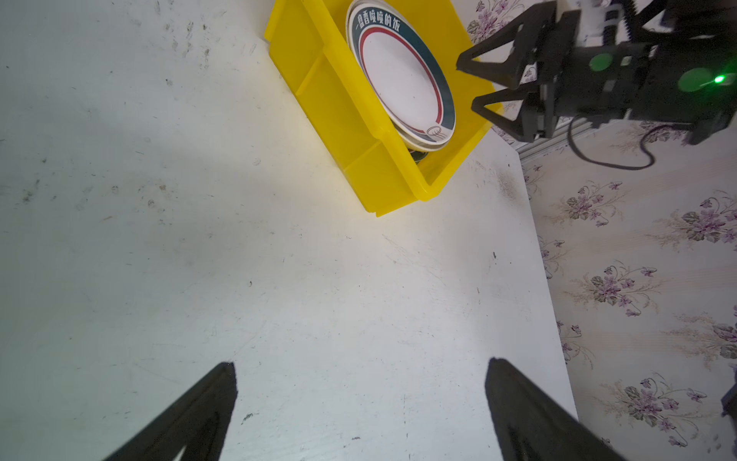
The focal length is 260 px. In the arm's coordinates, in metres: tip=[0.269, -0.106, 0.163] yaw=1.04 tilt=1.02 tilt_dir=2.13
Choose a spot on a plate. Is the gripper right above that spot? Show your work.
Plate: at (395, 58)
Going straight down, the gripper lands at: (246, 358)
Gap right in the picture ≈ 0.117 m
Gap up in the picture ≈ 0.336 m
Picture right, in the arm's axes = (cos(yaw), sin(yaw)) = (cos(1.04), sin(1.04)) = (0.506, 0.862)
Picture up, in the arm's axes = (-sin(yaw), cos(yaw)) = (-0.862, 0.506)
Move = gap right · picture right + gap up · picture up = 0.117 · (0.506, 0.862) + 0.336 · (-0.862, 0.506) = (-0.230, 0.271) m
New position = tip + move = (0.269, -0.106) + (-0.230, 0.271) = (0.039, 0.165) m
Distance to move = √((-0.230)² + 0.271²) = 0.355 m
Lined up (within 0.02 m)? 0.355 ≥ 0.02, so no
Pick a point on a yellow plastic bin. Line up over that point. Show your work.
Yellow plastic bin: at (311, 53)
Going straight down, the gripper lands at: (246, 358)
Gap right in the picture ≈ 0.005 m
Gap up in the picture ≈ 0.265 m
Picture right, in the arm's axes = (cos(yaw), sin(yaw)) = (cos(1.04), sin(1.04)) = (0.506, 0.862)
Picture up, in the arm's axes = (-sin(yaw), cos(yaw)) = (-0.862, 0.506)
Move = gap right · picture right + gap up · picture up = 0.005 · (0.506, 0.862) + 0.265 · (-0.862, 0.506) = (-0.226, 0.138) m
New position = tip + move = (0.269, -0.106) + (-0.226, 0.138) = (0.043, 0.032) m
Distance to move = √((-0.226)² + 0.138²) = 0.265 m
Lined up before moving (within 0.02 m)? 0.265 ≥ 0.02, so no
